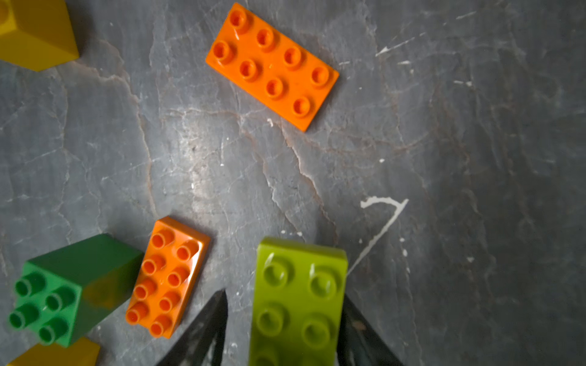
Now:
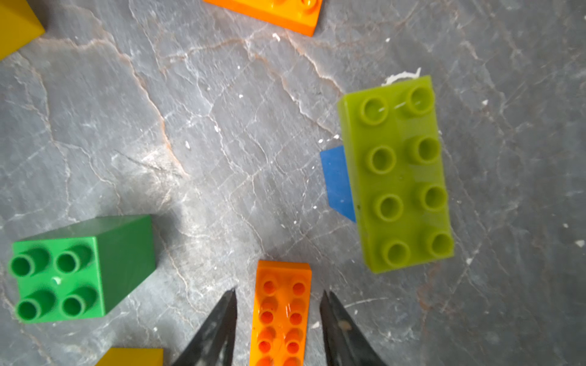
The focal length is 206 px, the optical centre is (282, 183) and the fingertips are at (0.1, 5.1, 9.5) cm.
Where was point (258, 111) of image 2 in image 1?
[234, 184]
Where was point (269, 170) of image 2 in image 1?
[228, 239]
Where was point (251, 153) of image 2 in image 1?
[216, 218]
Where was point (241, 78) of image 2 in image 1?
[227, 149]
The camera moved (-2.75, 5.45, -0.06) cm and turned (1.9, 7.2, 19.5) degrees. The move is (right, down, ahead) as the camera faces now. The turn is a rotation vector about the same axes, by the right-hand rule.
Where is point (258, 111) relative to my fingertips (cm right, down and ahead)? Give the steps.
Match in image 1: (234, 184)
Lens distortion: small
Without the rotation = (234, 184) rotated by (-1.9, -7.2, -19.5) degrees = (211, 212)
Shift in y = 212 − 111 = 101 px
Pixels from centre = 212 − 183 = 29 px
Depth = (focal length × move down − pixels from centre × move ahead) / shift = (206 × 5.45 − 29 × (-0.06)) / 101 = (1122.7 − (-1.74)) / 101 = 1124.44 / 101 = 11.1 cm
Right of the camera ≈ -1.3 cm
Down from the camera ≈ -3.7 cm
Offset = (right, down, depth) − fingertips = (-1.3, -3.7, 11.1) − (0.1, 5.1, 9.5) = (-1.4, -8.8, 1.6) cm
Is that point where the fingertips would close? no
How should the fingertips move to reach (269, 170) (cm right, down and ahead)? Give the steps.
Match in image 1: (228, 239)
Lens distortion: small
Without the rotation = (228, 239) rotated by (-1.9, -7.2, -19.5) degrees = (223, 269)
Shift in y = 269 − 170 = 99 px
Pixels from centre = 269 − 183 = 86 px
Depth = (focal length × move down − pixels from centre × move ahead) / shift = (206 × 5.45 − 86 × (-0.06)) / 99 = (1122.7 − (-5.16)) / 99 = 1127.86 / 99 = 11.4 cm
Right of the camera = (x − centre x) × depth / focal length = (269 − 282) × 11.4 / 206 = -0.7 cm
Down from the camera = (y − centre y) × depth / focal length = (170 − 183) × 11.4 / 206 = -0.7 cm
Offset = (right, down, depth) − fingertips = (-0.7, -0.7, 11.4) − (0.1, 5.1, 9.5) = (-0.8, -5.8, 1.9) cm
Is that point where the fingertips would close? no
